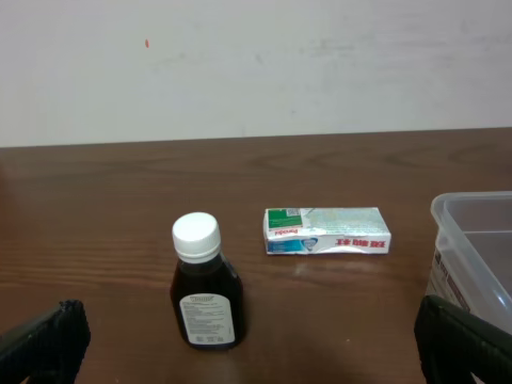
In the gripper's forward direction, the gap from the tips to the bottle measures 0.110 m.
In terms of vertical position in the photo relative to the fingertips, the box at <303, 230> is further up.
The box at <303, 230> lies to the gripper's right.
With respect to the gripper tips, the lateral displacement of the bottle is 0.025 m to the left.
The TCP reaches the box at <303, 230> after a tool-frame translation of 0.058 m to the right, 0.109 m down and 0.215 m forward.
